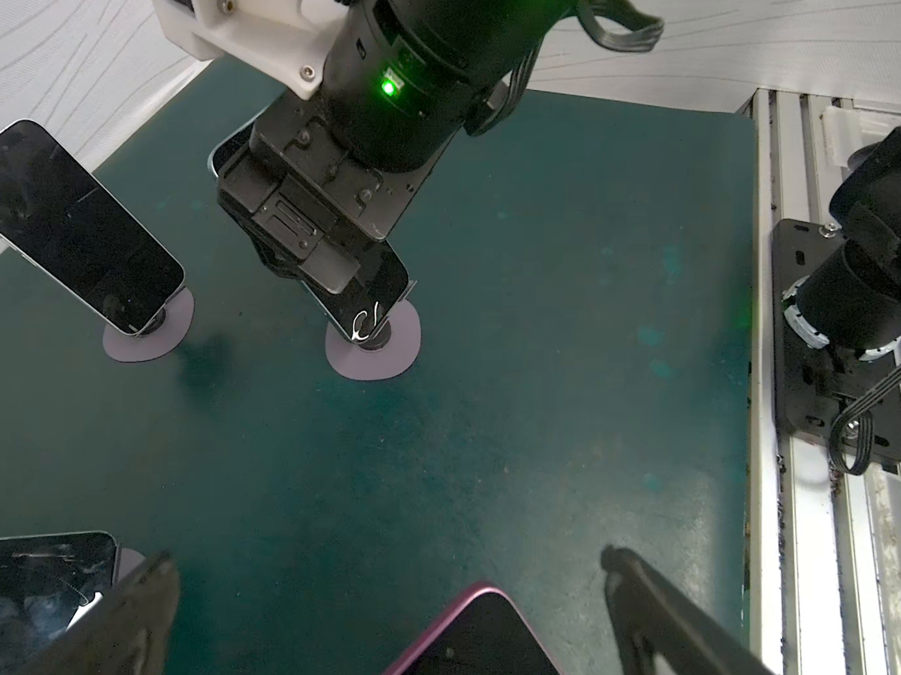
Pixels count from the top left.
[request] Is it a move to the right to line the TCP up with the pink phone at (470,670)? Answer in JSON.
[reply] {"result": true}
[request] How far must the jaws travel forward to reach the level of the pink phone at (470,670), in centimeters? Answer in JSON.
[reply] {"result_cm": 2.4}
